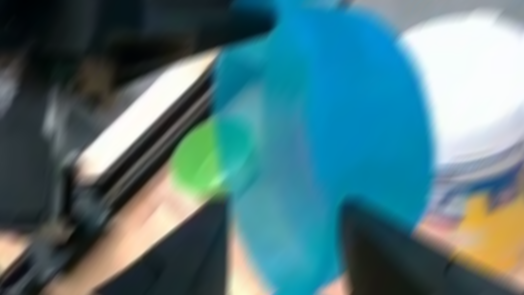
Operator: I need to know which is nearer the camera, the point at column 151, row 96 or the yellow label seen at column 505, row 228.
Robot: yellow label seen at column 505, row 228
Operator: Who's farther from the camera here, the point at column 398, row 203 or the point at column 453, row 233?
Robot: point at column 453, row 233
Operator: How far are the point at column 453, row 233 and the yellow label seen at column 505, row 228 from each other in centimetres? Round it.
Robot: 4
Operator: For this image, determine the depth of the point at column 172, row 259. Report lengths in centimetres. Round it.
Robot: 7
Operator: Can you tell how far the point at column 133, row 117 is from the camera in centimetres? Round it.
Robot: 79
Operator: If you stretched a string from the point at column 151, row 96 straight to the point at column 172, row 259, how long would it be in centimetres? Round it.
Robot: 76
